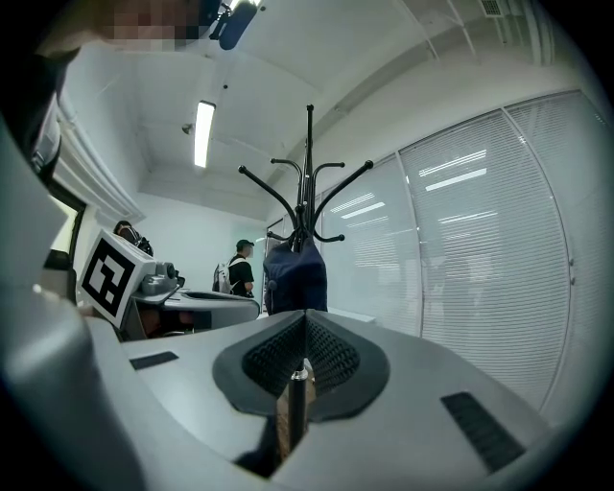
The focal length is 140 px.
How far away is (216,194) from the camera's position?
3133 millimetres

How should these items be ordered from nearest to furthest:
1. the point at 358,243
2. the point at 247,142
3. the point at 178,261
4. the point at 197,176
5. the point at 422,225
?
the point at 422,225, the point at 358,243, the point at 247,142, the point at 178,261, the point at 197,176

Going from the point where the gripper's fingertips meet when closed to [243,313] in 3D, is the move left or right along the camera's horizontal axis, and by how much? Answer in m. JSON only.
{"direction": "left", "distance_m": 0.057}

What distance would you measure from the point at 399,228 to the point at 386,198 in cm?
33.4

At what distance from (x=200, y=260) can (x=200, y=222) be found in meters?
0.87

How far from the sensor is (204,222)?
295.8cm

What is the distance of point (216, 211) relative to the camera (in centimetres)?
311.4

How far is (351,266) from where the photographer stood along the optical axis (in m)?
1.43

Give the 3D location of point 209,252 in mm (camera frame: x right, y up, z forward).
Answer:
(-2249, -216, 2951)

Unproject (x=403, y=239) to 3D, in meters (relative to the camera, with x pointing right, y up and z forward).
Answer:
(0.780, 0.033, 1.058)

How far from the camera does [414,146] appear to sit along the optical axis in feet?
3.30

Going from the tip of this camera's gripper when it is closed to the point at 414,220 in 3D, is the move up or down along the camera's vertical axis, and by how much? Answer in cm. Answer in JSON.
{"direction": "up", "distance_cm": 23.9}

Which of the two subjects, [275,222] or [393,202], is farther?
[275,222]

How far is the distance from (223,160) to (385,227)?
340.5 cm

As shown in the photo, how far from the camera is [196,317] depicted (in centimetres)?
10.2

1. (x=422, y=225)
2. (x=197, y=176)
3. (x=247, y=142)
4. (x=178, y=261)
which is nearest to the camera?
(x=422, y=225)

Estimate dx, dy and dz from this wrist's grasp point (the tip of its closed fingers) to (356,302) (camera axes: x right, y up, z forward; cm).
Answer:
(47.7, -52.1, 119.9)

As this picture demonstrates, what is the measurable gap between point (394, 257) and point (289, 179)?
105.66 inches

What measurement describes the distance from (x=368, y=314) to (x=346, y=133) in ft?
7.57

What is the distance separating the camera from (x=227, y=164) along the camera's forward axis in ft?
9.27

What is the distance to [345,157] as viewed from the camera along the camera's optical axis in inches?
68.36

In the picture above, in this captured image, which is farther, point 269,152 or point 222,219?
point 222,219

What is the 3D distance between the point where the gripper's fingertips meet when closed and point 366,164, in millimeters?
334

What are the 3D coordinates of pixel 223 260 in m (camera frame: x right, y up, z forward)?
(-1.975, -0.399, 3.089)

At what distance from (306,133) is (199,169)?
2765 millimetres

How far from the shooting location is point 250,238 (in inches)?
137.20

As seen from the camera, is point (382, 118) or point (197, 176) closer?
point (382, 118)
